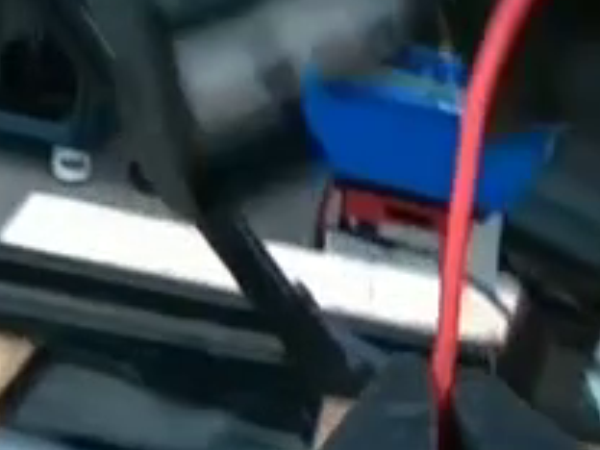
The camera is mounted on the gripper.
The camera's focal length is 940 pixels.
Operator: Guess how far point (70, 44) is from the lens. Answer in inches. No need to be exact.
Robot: 18 in
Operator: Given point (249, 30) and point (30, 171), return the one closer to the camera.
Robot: point (249, 30)
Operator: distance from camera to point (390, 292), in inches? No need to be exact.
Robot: 26 in
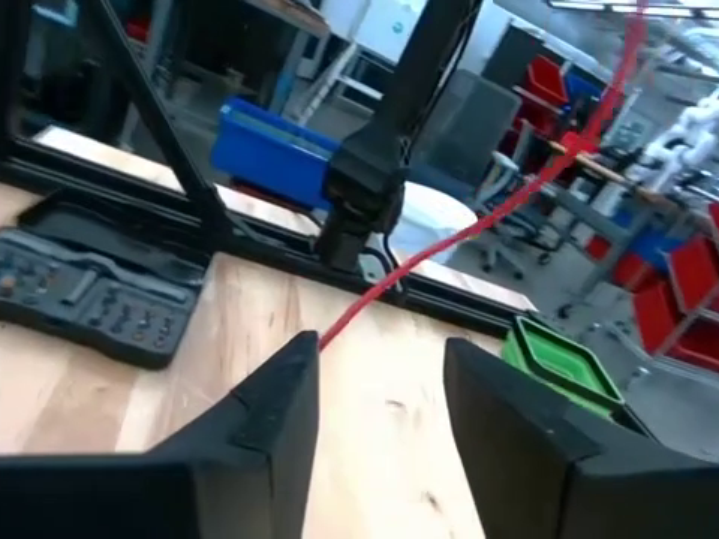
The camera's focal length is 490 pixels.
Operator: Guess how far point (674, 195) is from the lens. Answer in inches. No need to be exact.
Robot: 119 in
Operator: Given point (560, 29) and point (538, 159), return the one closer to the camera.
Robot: point (538, 159)
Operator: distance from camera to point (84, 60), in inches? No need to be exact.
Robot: 81 in
